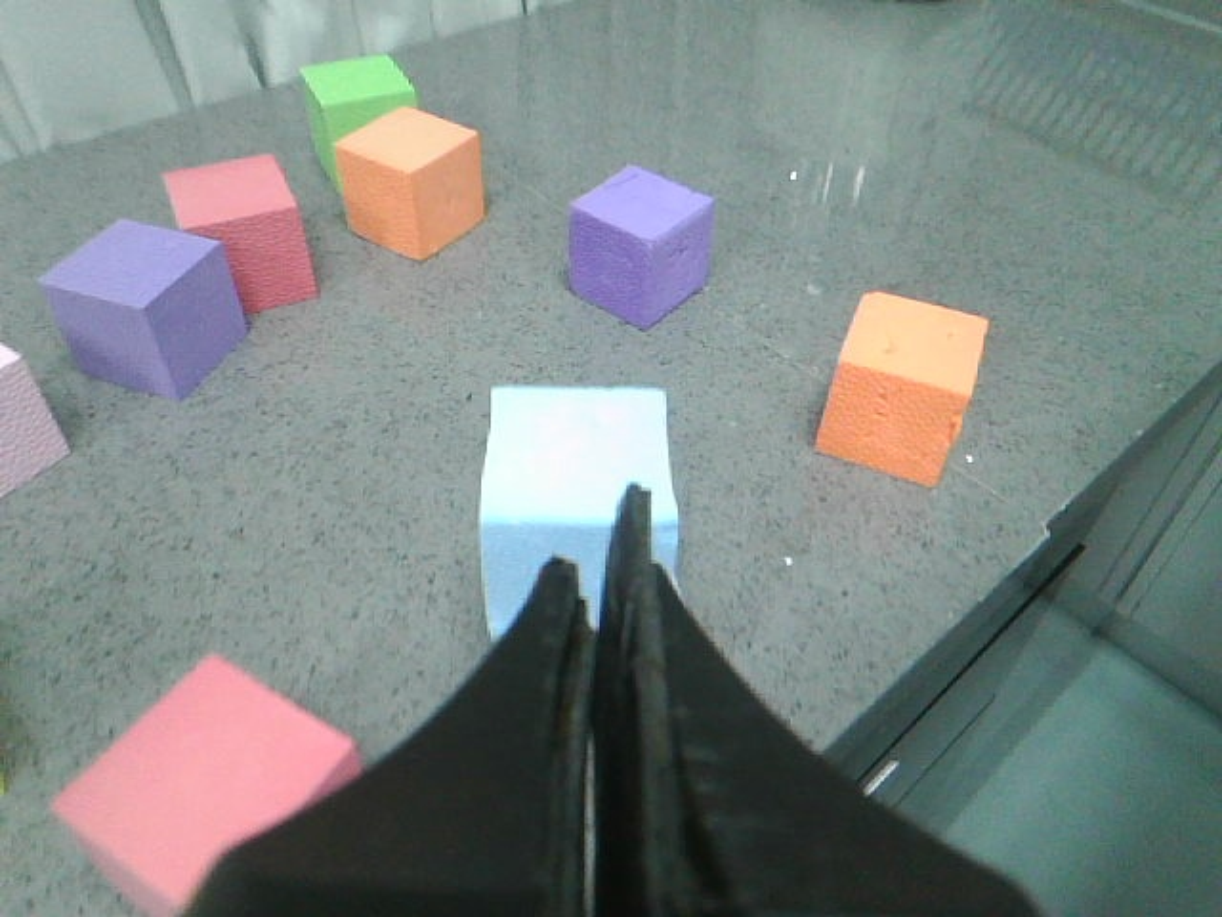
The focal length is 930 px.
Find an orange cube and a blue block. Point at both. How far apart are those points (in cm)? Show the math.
Orange cube: pixel (909, 358), depth ≈ 42.5 cm
Blue block: pixel (566, 447), depth ≈ 29.7 cm
Difference in the image plane ≈ 15.4 cm
Depth difference = 42.5 − 29.7 = 12.8 cm
Distance = √(difference in the image plane² + depth difference²) = √(15.4² + 12.8²) = 20.0 cm
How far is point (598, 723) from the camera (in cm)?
11.3
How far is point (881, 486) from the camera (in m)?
0.45
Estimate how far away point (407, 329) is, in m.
0.53
